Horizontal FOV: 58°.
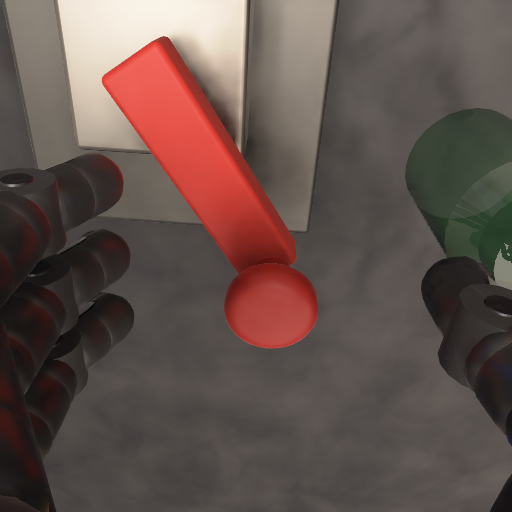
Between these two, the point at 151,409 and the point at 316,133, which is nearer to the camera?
the point at 316,133

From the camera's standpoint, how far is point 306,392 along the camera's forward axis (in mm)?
264

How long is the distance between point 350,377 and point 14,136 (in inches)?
8.07

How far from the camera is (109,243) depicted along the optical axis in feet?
0.419

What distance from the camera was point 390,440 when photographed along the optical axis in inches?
11.13

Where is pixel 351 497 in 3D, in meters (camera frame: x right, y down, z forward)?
(0.066, 0.166, 0.316)

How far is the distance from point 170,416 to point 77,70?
0.210 metres

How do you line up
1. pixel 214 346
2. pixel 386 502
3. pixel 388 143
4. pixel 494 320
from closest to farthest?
pixel 494 320 → pixel 388 143 → pixel 214 346 → pixel 386 502

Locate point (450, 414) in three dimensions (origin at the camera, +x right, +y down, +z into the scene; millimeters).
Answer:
(114, 93, 268)

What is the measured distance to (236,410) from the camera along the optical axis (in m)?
0.275

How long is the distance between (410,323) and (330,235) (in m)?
0.067

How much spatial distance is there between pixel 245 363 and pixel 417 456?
0.131 m

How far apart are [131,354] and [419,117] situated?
18.9cm

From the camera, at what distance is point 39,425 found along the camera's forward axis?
105 mm

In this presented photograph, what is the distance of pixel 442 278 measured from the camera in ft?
0.410

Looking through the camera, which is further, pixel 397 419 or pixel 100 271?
pixel 397 419

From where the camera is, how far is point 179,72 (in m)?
0.122

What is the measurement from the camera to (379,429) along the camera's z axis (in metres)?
0.278

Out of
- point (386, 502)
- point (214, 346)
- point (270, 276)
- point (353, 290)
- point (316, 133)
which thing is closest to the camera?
point (270, 276)

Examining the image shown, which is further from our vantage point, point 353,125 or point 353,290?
point 353,290

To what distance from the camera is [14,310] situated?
0.098 m

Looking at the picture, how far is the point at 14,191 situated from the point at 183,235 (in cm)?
12.0

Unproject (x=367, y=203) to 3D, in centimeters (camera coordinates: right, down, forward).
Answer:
(4.9, -2.3, 20.1)
